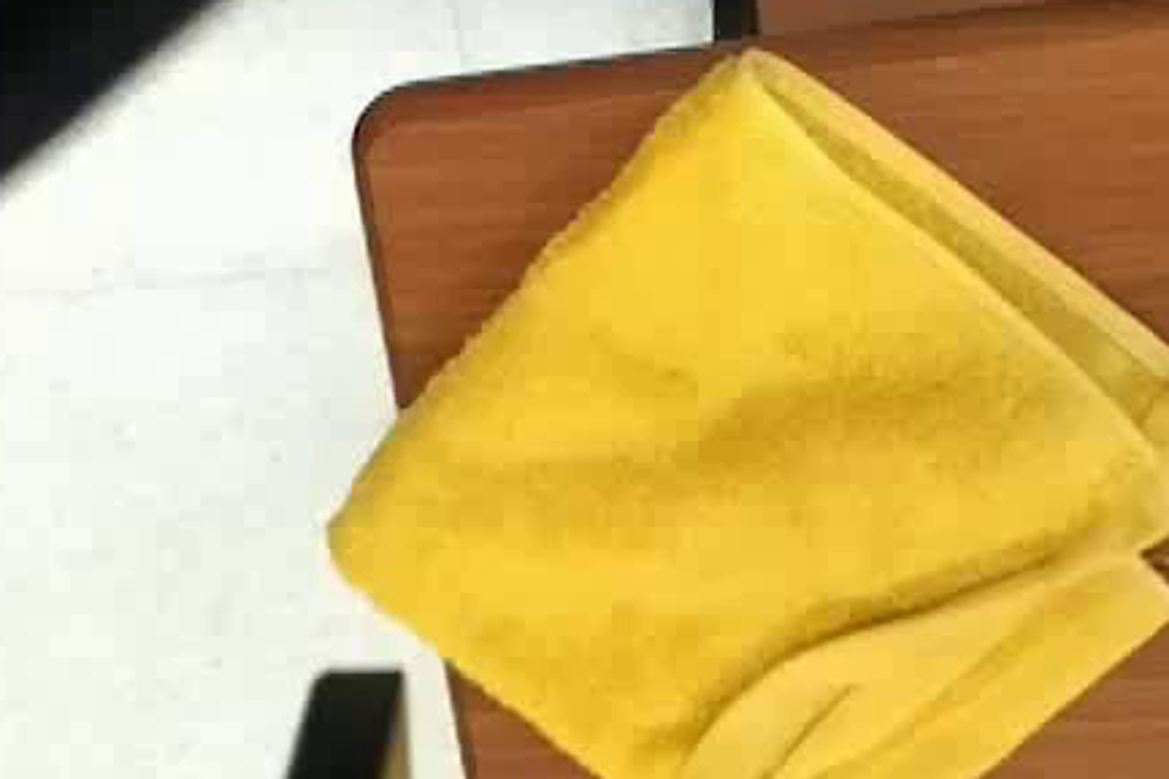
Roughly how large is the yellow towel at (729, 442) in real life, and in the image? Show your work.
Real span ≈ 16.9 cm
Edges: (523, 284), (1067, 703)
Span in pixels = √((1067 − 523)² + (703 − 284)²) = 687 px
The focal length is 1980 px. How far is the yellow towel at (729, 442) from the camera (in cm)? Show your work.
Depth = focal length × real span / span in pixels = 1980 × 16.9 / 687 = 48.7 cm
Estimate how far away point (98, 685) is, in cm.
139.4
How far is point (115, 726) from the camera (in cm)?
140.6
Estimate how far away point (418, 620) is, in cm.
51.1
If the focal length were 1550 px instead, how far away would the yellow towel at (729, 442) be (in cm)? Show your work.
Depth = focal length × real span / span in pixels = 1550 × 16.9 / 687 = 38.1 cm
